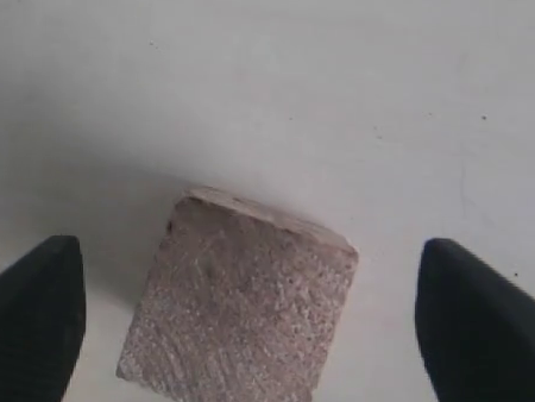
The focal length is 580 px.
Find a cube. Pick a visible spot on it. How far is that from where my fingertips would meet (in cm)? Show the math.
Where the fingertips would meet: pixel (246, 273), depth ≈ 12.0 cm
Cube: pixel (231, 333), depth ≈ 14.2 cm
Ahead = object depth − fingertip depth = 14.2 − 12.0 = 2.2 cm
Right of the fingertips ≈ -0.4 cm
Down from the fingertips ≈ 2.0 cm
Total distance = √(ahead² + right² + down²) = √(2.2² + (-0.4)² + 2.0²) = 3.0 cm
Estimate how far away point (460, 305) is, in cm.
9.9
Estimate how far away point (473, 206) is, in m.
0.19
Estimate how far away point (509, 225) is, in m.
0.19
